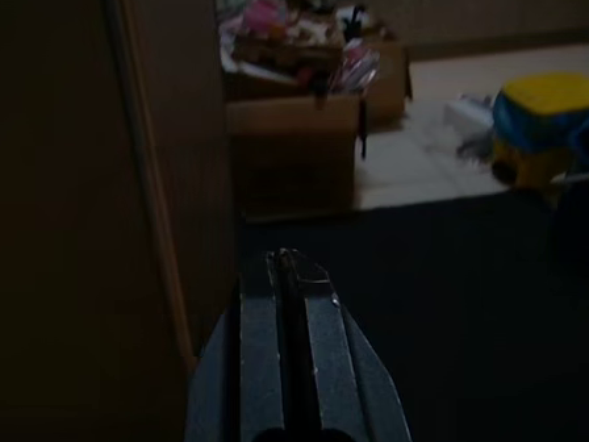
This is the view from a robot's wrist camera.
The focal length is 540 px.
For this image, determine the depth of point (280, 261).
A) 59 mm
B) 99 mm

B)

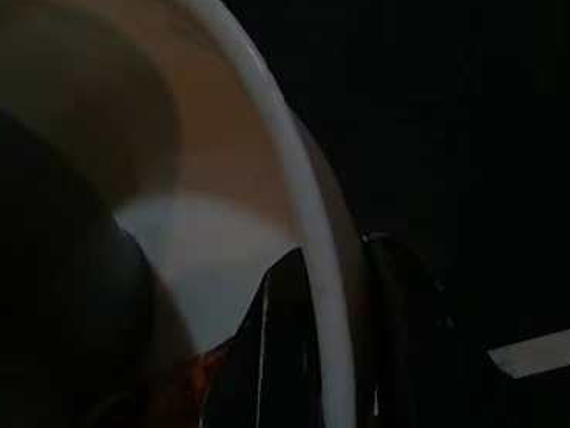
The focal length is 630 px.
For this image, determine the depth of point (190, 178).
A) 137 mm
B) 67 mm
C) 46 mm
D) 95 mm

A)

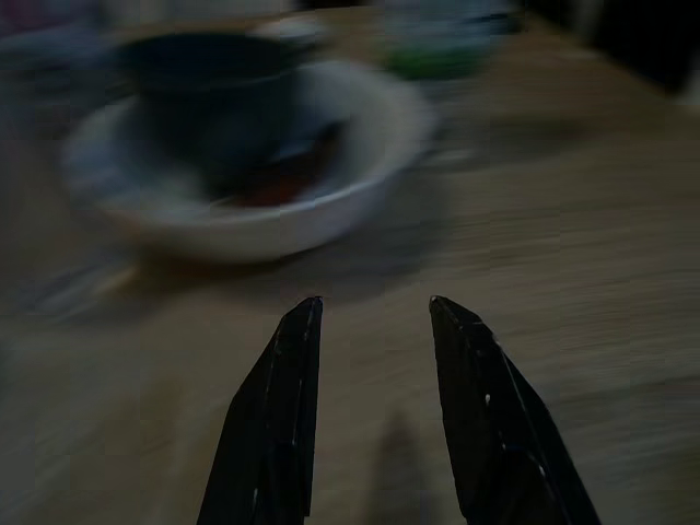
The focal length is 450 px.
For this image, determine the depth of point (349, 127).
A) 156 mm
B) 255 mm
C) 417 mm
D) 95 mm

B)

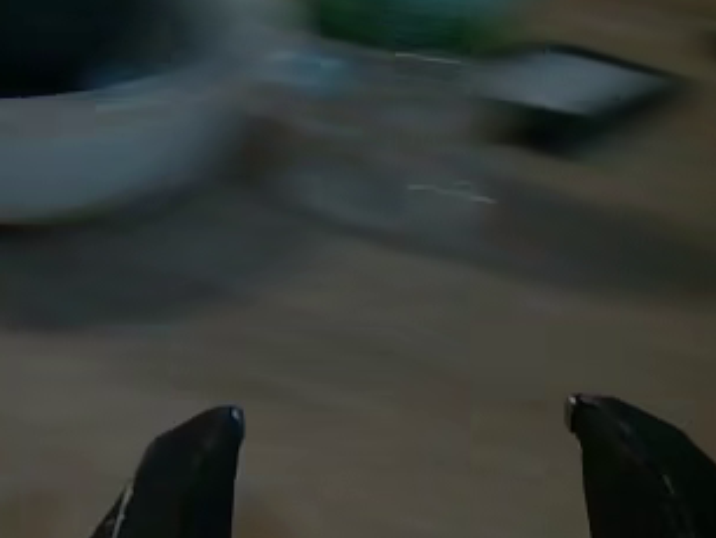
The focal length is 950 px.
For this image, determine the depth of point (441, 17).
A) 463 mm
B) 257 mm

B)

